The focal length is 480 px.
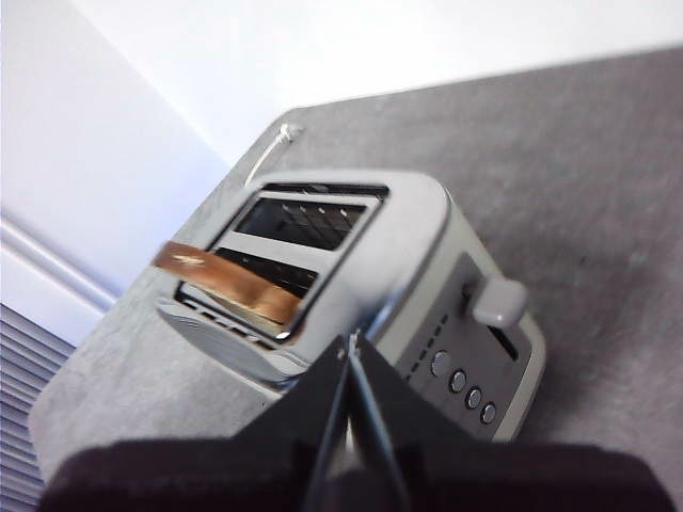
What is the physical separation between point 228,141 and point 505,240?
1.098 m

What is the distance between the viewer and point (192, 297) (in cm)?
34.8

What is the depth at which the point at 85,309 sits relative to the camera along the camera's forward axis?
53.00 inches

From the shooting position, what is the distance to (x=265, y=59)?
3.075 ft

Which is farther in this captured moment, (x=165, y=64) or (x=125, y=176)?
(x=125, y=176)

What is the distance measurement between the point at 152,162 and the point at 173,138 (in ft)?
0.319

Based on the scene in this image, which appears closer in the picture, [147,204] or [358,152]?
[358,152]

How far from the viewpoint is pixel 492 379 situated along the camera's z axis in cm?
29.0

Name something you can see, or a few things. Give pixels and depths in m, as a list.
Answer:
- lever (498, 302): 0.248 m

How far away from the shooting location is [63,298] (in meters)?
1.306

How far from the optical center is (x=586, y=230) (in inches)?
16.06

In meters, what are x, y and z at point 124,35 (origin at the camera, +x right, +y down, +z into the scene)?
(-0.566, -0.550, 1.213)

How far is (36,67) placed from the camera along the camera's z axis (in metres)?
1.194

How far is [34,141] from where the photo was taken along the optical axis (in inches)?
47.92

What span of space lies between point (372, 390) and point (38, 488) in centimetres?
164.1

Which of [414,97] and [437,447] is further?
[414,97]

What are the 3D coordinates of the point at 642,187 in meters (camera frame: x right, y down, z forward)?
(0.244, -0.056, 0.403)

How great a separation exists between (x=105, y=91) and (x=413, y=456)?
1477mm
